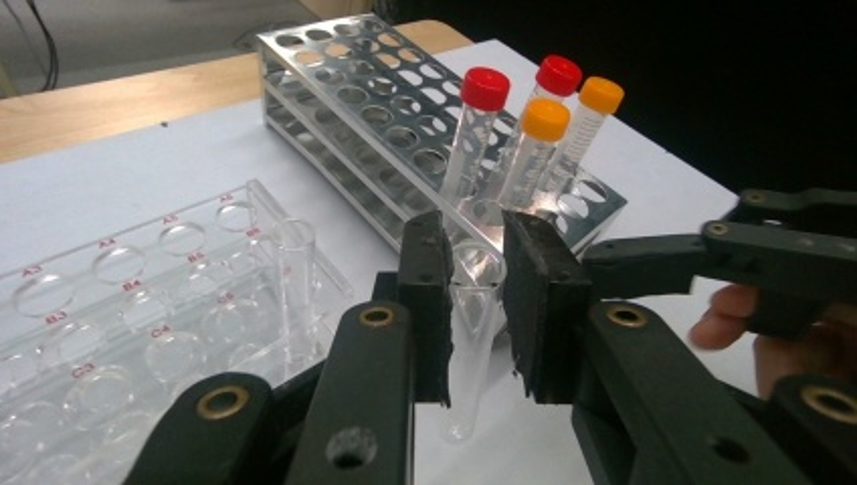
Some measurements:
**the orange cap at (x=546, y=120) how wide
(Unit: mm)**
20

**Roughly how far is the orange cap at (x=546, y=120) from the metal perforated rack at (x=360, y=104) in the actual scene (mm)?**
119

